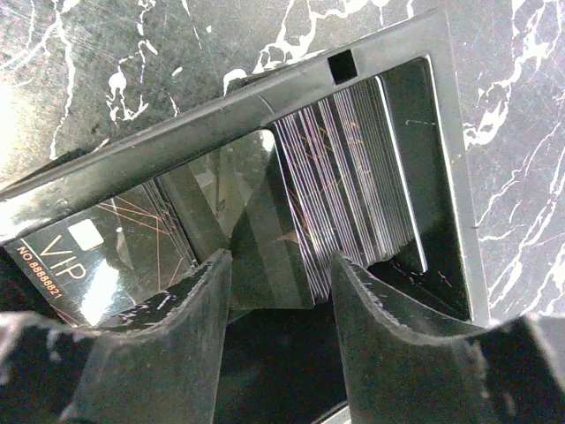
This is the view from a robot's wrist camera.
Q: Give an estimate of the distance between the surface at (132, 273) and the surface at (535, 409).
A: 149 mm
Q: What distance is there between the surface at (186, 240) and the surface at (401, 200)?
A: 97 mm
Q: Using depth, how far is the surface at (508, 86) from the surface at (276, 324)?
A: 196 mm
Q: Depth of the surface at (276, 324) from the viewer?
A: 169 mm
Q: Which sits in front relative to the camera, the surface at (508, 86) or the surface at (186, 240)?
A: The surface at (186, 240)
